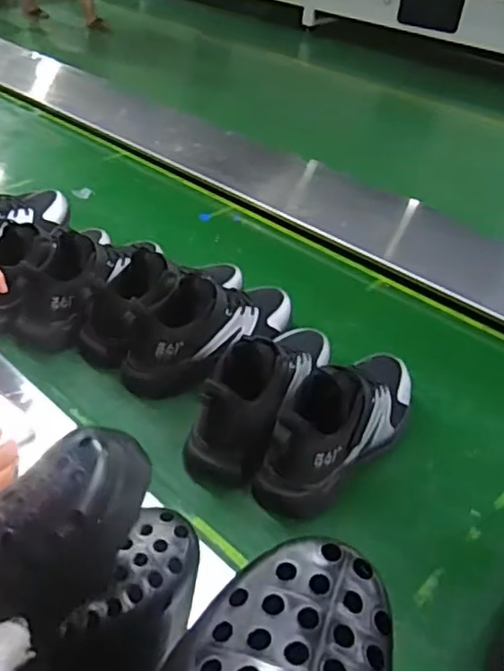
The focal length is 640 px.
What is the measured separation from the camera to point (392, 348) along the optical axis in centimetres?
93.5

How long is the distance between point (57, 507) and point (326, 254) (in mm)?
828

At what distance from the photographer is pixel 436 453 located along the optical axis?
75.5 centimetres

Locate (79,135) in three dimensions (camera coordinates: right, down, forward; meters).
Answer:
(-0.410, -0.477, 1.494)

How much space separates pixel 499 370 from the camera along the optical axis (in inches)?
34.72

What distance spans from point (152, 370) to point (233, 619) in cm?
50.7

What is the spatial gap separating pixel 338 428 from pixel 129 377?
0.903 feet

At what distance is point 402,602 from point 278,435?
18.9 centimetres

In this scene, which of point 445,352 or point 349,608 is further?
point 445,352

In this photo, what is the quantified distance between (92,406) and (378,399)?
0.337 m

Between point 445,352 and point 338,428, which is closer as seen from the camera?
point 338,428

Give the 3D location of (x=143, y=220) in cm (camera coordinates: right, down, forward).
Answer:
(-19.9, -21.1, 116.0)

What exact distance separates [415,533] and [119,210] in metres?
0.796

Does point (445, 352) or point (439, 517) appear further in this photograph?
point (445, 352)

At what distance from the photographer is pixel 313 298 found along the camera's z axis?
3.394 ft

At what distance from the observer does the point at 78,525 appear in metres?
0.349

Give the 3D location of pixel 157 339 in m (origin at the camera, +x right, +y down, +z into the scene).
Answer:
(-0.113, 0.004, 0.762)

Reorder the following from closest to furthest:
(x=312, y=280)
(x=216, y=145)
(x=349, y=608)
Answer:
(x=349, y=608), (x=312, y=280), (x=216, y=145)

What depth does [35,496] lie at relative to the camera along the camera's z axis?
0.348 meters

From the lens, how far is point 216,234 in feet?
3.739

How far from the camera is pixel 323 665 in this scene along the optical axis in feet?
0.881

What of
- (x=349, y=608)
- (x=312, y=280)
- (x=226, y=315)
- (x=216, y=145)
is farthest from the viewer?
(x=216, y=145)

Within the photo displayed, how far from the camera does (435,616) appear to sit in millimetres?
591
